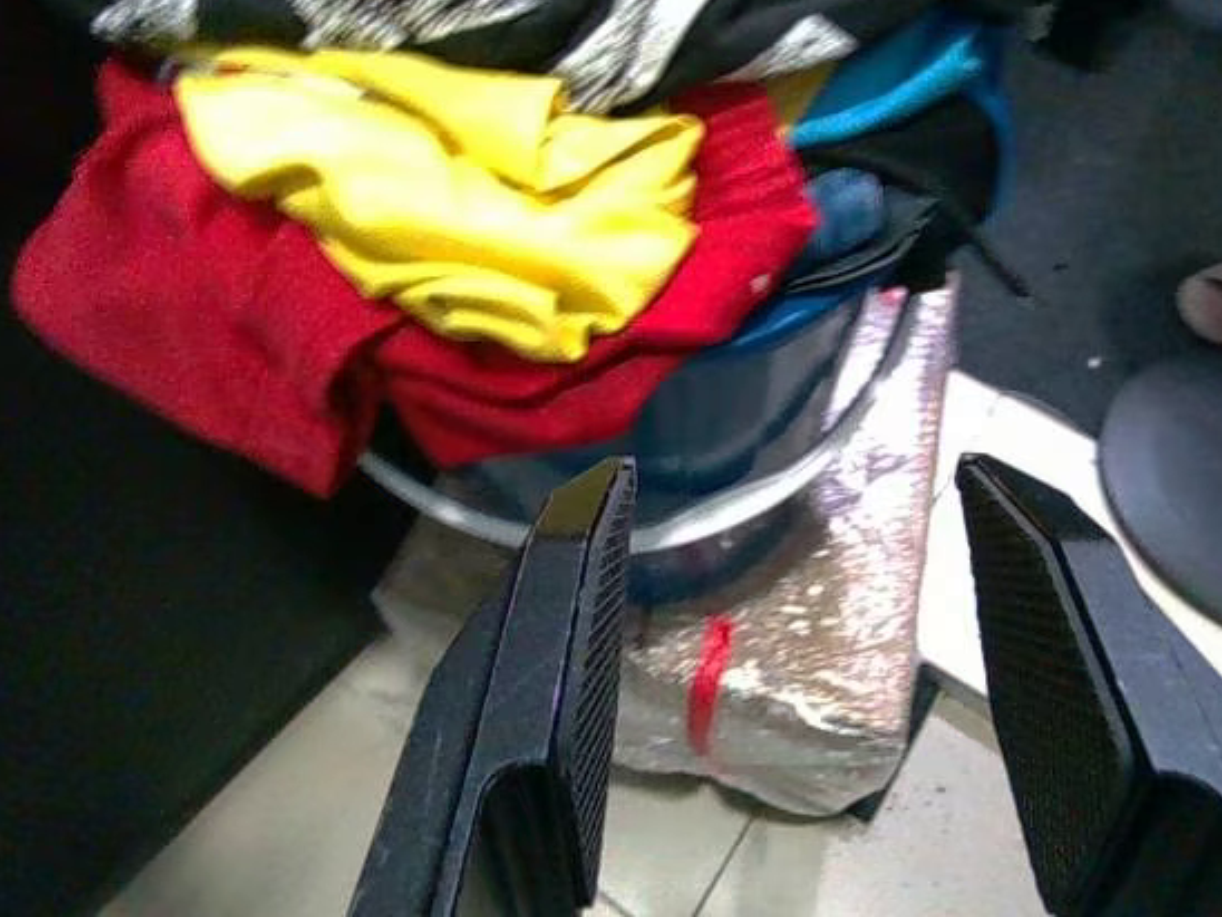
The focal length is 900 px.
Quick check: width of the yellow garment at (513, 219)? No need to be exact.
0.08 m
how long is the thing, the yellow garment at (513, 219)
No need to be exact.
0.16 m
